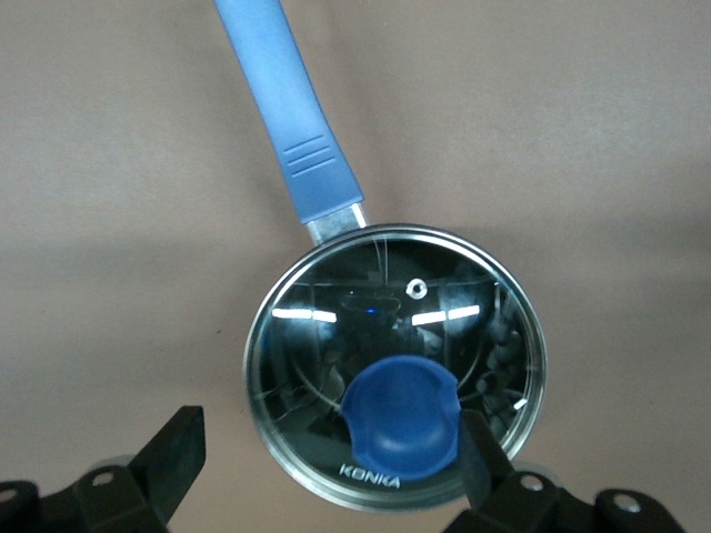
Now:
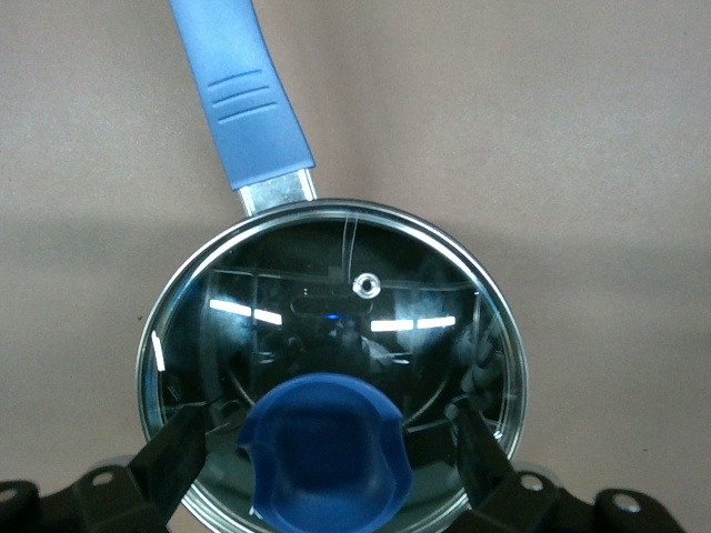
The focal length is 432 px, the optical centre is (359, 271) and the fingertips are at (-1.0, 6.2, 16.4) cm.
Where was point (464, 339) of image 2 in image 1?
[494, 322]
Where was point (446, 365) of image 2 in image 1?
[477, 346]
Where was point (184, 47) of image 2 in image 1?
[264, 123]
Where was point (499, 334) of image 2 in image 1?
[519, 316]
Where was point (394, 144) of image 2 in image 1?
[417, 168]
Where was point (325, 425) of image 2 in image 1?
[403, 393]
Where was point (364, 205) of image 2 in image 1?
[408, 228]
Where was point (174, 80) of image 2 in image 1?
[233, 135]
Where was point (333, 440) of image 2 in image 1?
[407, 403]
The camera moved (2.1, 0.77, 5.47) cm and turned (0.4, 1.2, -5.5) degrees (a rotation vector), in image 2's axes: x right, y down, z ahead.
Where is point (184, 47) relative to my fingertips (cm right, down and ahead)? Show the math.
Same point in image 1: (264, 123)
Lens distortion: small
With the camera's turn undone = (264, 123) rotated by (-0.4, -1.2, 5.5) degrees = (269, 117)
Parallax in x = 269 - 184 = 85 px
Pixels from centre = 269 - 359 = -90 px
Depth = (focal length * move right - pixels from centre * move ahead) / parallax = (432 * 2.1 - (-90) * 5.47) / 85 = (907.2 - (-492.3)) / 85 = 1399.5 / 85 = 16.5 cm
Right of the camera = (x - centre x) * depth / focal length = (184 - 359) * 16.5 / 432 = -6.7 cm
Down from the camera = (y - centre y) * depth / focal length = (47 - 271) * 16.5 / 432 = -8.6 cm
From the fingertips = (right, down, depth) - fingertips = (-6.7, -8.6, 16.5) - (-1.0, 6.2, 16.4) = (-5.7, -14.8, 0.1) cm
Between the fingers? no
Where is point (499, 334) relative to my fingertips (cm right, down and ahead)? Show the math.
Same point in image 1: (519, 316)
Lens distortion: small
With the camera's turn undone = (519, 316) rotated by (-0.4, -1.2, 5.5) degrees = (504, 333)
Parallax in x = 504 - 499 = 5 px, too small to triangulate
Depth by eye ~ 18.5 cm
Right of the camera = (x - centre x) * depth / focal length = (499 - 359) * 18.5 / 432 = 6.0 cm
Down from the camera = (y - centre y) * depth / focal length = (334 - 271) * 18.5 / 432 = 2.7 cm
From the fingertips = (right, down, depth) - fingertips = (6.0, 2.7, 18.5) - (-1.0, 6.2, 16.4) = (7.0, -3.5, 2.1) cm
Between the fingers? no
